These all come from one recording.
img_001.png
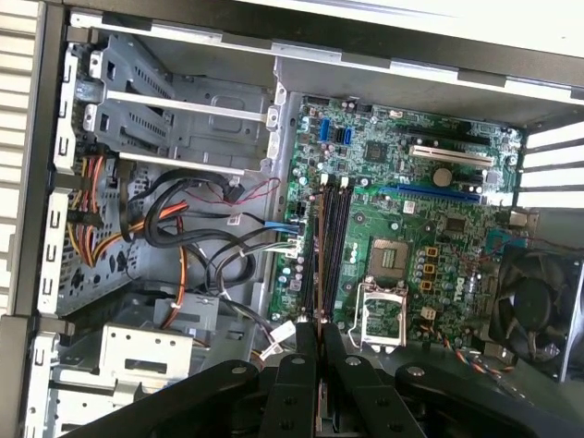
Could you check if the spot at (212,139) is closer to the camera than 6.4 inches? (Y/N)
N
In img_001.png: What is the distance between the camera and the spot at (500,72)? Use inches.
9.1 inches
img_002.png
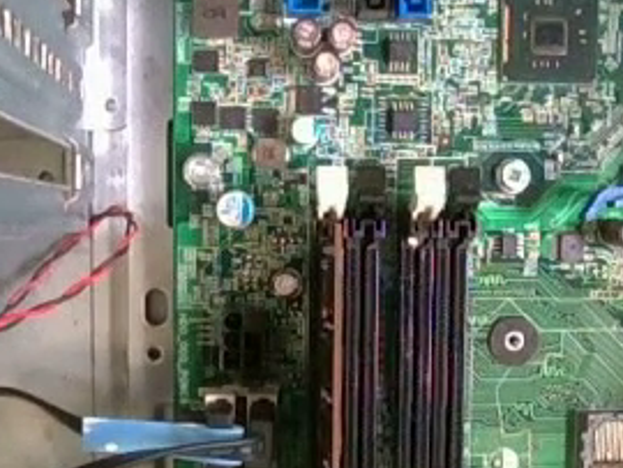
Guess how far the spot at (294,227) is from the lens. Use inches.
8.3 inches
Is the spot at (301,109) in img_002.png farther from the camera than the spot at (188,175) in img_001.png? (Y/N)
N
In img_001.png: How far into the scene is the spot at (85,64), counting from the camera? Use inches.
9.3 inches
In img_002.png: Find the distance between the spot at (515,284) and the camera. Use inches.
8.5 inches
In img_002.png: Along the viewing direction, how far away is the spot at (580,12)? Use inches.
8.5 inches
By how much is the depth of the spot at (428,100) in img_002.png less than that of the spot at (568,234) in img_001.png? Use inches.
4.0 inches
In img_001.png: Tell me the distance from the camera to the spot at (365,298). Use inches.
15.3 inches
